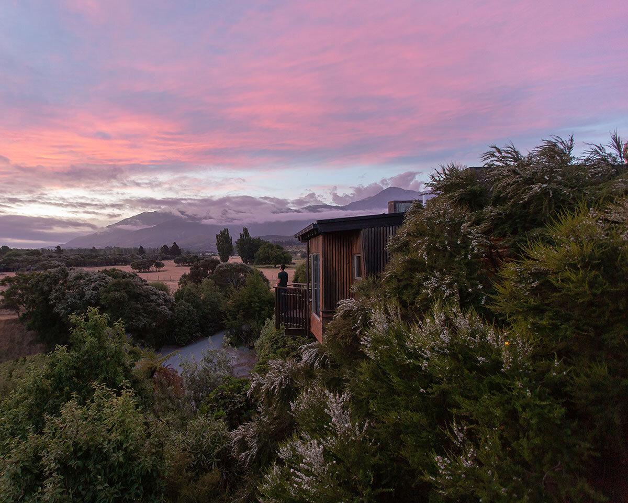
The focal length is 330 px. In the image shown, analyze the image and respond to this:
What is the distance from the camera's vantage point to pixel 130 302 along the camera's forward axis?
20.2 meters

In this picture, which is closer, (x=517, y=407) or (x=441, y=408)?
(x=517, y=407)

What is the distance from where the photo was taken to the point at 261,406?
6.71 metres

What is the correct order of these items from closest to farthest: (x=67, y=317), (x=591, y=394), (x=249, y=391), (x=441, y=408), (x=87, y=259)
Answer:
(x=591, y=394) < (x=441, y=408) < (x=249, y=391) < (x=67, y=317) < (x=87, y=259)

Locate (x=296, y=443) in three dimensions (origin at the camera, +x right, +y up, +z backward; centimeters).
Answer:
(-19, -212, -362)

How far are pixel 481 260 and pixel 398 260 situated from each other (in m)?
1.10

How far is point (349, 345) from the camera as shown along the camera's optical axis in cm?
511

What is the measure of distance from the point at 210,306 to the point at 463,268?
80.2ft

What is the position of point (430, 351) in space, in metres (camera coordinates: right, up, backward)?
(1.10, -0.94, -3.08)

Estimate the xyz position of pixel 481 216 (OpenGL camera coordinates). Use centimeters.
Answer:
(221, 47, -432)

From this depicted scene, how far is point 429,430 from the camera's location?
9.82 feet

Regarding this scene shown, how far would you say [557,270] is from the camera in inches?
106

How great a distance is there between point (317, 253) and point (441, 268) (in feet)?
21.6

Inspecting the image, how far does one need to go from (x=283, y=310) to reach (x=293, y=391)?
701 cm

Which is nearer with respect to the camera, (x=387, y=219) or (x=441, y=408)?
(x=441, y=408)

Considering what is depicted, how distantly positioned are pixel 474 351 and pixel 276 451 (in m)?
3.70

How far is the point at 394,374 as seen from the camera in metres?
3.39

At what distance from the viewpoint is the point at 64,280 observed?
793 inches

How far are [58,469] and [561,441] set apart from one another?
4837mm

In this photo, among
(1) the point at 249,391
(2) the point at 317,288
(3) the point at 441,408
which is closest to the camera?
(3) the point at 441,408

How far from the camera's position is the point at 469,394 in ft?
9.05

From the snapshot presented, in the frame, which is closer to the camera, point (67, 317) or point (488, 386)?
point (488, 386)

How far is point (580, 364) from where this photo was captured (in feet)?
8.03
